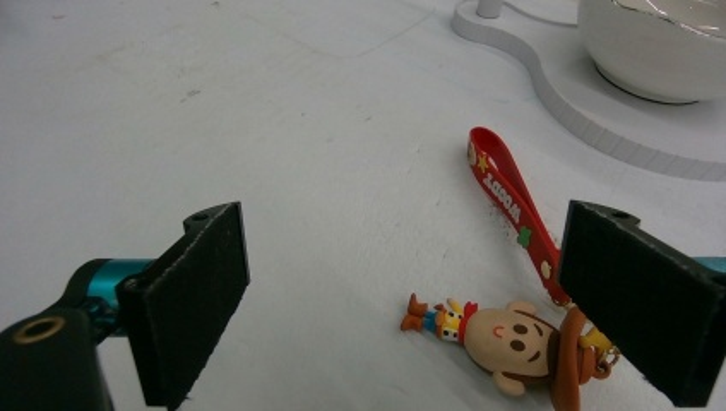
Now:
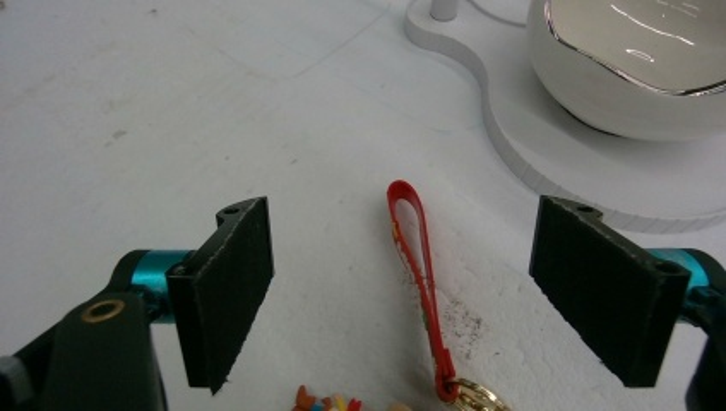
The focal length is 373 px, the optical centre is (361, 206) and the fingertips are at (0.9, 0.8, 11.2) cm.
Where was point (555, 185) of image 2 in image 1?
[618, 137]
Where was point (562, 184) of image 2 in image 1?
[624, 135]
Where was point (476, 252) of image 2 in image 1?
[553, 192]
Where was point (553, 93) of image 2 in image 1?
[608, 67]
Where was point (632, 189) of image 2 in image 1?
[688, 141]
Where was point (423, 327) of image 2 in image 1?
[521, 250]
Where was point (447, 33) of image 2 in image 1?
[495, 26]
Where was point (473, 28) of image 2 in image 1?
[516, 24]
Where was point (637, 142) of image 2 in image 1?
[686, 107]
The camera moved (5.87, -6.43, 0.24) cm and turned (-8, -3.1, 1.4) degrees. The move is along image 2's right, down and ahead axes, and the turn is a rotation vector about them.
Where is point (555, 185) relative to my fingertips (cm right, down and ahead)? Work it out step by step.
Same point in image 1: (618, 137)
Lens distortion: small
With the camera's turn undone = (618, 137) rotated by (8, 3.1, -1.4) degrees = (657, 70)
Parallax in y = 70 - 185 = -115 px
Pixels from centre = 70 - 206 = -136 px
Depth = (focal length × move down - pixels from centre × move ahead) / parallax = (373 × (-6.43) - (-136) × 0.24) / (-115) = (-2398.39 - (-32.64)) / (-115) = -2365.75 / (-115) = 20.6 cm
Right of the camera = (x - centre x) × depth / focal length = (555 - 361) × 20.6 / 373 = 10.7 cm
Down from the camera = (y - centre y) × depth / focal length = (185 - 206) × 20.6 / 373 = -1.2 cm
Offset = (right, down, depth) - fingertips = (10.7, -1.2, 20.6) - (0.9, 0.8, 11.2) = (9.8, -2.0, 9.4) cm
Is that point where the fingertips would close? no
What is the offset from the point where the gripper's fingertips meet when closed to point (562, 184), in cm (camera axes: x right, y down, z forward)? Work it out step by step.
Same point in image 1: (624, 135)
Lens distortion: small
With the camera's turn undone = (624, 135) rotated by (8, 3.1, -1.4) degrees = (664, 68)
Parallax in y = 68 - 184 = -116 px
Pixels from centre = 68 - 206 = -138 px
Depth = (focal length × move down - pixels from centre × move ahead) / parallax = (373 × (-6.43) - (-138) × 0.24) / (-116) = (-2398.39 - (-33.12)) / (-116) = -2365.27 / (-116) = 20.4 cm
Right of the camera = (x - centre x) × depth / focal length = (562 - 361) × 20.4 / 373 = 11.0 cm
Down from the camera = (y - centre y) × depth / focal length = (184 - 206) × 20.4 / 373 = -1.2 cm
Offset = (right, down, depth) - fingertips = (11.0, -1.2, 20.4) - (0.9, 0.8, 11.2) = (10.1, -2.0, 9.2) cm
Is that point where the fingertips would close? no
